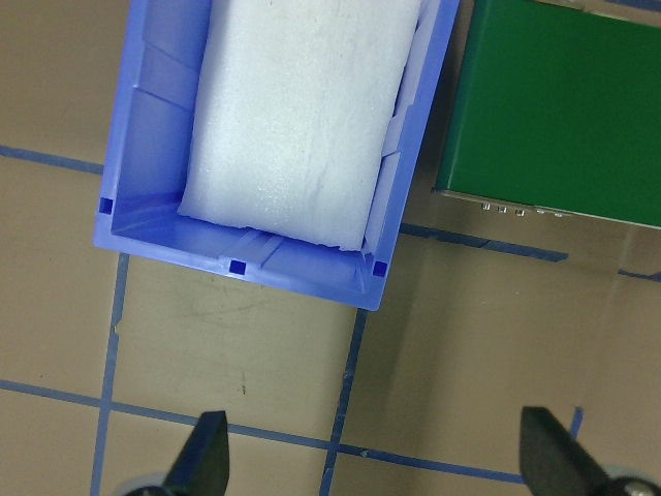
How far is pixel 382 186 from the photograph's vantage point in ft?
1.268

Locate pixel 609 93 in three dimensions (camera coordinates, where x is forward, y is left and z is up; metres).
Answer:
(0.364, -0.211, 0.119)

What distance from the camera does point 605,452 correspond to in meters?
0.497

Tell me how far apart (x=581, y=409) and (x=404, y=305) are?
215 mm

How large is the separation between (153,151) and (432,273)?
10.72 inches

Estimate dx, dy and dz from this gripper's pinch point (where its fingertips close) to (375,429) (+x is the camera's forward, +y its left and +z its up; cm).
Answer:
(33.4, -3.1, -12.8)

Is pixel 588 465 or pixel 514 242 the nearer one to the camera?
pixel 588 465

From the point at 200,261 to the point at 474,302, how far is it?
274 mm

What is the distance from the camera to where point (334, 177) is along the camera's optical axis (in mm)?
418

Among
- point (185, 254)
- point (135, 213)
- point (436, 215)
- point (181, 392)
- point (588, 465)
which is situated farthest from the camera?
point (181, 392)

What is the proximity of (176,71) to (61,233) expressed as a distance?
0.695 ft

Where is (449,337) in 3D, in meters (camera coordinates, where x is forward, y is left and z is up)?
(0.477, -0.116, -0.087)

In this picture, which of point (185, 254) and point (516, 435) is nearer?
point (185, 254)

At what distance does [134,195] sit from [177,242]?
0.046 metres

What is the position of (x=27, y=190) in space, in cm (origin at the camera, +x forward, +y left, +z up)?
(45.7, 29.3, 5.7)

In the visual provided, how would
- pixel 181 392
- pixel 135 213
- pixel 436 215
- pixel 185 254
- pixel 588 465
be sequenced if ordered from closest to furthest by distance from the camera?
pixel 588 465 → pixel 185 254 → pixel 135 213 → pixel 436 215 → pixel 181 392

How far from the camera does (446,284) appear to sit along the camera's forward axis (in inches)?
18.41

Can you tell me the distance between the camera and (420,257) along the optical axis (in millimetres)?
463

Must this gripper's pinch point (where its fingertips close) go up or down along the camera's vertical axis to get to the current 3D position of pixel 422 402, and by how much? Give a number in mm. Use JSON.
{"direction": "down", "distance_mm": 98}

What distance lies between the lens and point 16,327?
1.577 feet

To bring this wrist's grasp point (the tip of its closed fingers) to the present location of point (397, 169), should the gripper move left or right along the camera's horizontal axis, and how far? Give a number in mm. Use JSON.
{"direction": "right", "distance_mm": 29}

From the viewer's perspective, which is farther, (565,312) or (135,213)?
(565,312)

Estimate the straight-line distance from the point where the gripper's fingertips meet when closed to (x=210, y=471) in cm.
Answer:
5.6

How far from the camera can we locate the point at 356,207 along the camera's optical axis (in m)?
0.422

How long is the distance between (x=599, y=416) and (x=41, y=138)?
614 millimetres

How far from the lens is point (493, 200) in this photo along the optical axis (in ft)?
1.241

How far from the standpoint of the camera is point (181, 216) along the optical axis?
16.75 inches
